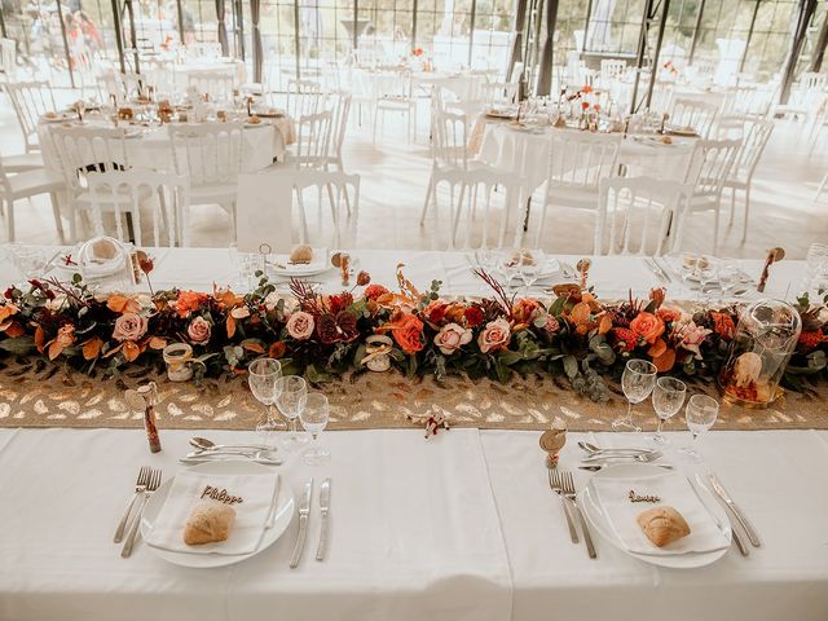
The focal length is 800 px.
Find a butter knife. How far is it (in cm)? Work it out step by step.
Position in the image: (303, 523)
Edge pixels: (294, 568), (311, 479)
Apparent size = sqrt((311 - 294)^2 + (568 - 479)^2) = 91 px
Actual size: about 15.4 cm
Depth = focal length * actual size / apparent size = 800 * 15.4 / 91 = 135.4 cm
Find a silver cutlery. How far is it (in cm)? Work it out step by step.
Position in the image: (578, 511)
Edge pixels: (564, 471), (594, 558)
Apparent size = sqrt((594 - 564)^2 + (558 - 471)^2) = 92 px
Actual size: about 16.3 cm
Depth = focal length * actual size / apparent size = 800 * 16.3 / 92 = 141.7 cm
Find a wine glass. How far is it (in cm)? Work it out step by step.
Position in the image: (265, 395)
Edge pixels: (263, 359), (269, 445)
Apparent size = sqrt((269 - 263)^2 + (445 - 359)^2) = 86 px
Actual size: about 16.6 cm
Depth = focal length * actual size / apparent size = 800 * 16.6 / 86 = 154.4 cm
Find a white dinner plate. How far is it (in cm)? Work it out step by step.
Position in the image: (221, 558)
Edge pixels: (141, 536), (293, 497)
Apparent size = sqrt((293 - 141)^2 + (536 - 497)^2) = 157 px
Actual size: about 25.9 cm
Depth = focal length * actual size / apparent size = 800 * 25.9 / 157 = 132.0 cm
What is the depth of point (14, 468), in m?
1.425
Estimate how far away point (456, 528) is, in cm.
133.6
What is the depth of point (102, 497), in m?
1.367
